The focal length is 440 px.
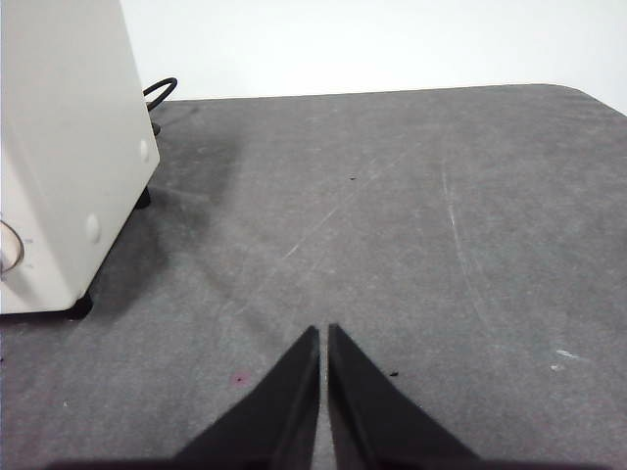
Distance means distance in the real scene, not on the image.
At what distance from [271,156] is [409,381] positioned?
32.1cm

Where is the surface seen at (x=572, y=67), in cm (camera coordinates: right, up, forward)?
(37.8, 25.1, 66.8)

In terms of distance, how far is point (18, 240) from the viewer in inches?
9.01

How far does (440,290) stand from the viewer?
30.7cm

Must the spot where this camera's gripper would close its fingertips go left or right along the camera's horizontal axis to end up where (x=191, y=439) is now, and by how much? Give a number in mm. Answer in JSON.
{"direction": "left", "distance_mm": 65}

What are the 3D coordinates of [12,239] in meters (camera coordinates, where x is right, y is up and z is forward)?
(-0.159, -0.003, 0.228)

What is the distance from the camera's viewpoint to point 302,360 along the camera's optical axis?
0.10 meters

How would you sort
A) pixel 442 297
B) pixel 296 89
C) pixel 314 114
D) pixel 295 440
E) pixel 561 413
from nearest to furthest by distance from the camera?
pixel 295 440 → pixel 561 413 → pixel 442 297 → pixel 314 114 → pixel 296 89

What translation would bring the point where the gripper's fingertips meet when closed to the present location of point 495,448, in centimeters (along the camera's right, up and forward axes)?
(8.2, -7.4, 9.0)

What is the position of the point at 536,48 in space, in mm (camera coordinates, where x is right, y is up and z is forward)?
(315, 272, 651)

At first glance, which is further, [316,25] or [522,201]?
[316,25]

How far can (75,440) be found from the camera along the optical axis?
221 mm

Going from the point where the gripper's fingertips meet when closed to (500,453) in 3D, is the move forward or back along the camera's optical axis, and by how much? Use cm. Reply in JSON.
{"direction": "forward", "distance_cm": 8.7}

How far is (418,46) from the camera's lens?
64.4cm

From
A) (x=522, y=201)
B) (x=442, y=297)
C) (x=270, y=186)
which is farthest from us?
(x=270, y=186)

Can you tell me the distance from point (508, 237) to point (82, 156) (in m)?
0.31

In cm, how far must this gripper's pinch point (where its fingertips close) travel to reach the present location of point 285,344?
15.4

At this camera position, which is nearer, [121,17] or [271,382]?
[271,382]

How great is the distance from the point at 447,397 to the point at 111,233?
0.24m

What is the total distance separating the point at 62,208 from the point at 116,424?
0.391 ft

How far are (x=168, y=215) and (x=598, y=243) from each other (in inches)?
14.06

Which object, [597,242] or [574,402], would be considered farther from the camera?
[597,242]

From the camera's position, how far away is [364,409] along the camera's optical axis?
0.08 metres

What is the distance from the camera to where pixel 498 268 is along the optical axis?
1.064 ft

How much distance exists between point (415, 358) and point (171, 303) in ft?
0.54

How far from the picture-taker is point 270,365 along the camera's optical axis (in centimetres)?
25.7

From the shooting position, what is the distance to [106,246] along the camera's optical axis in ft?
0.97
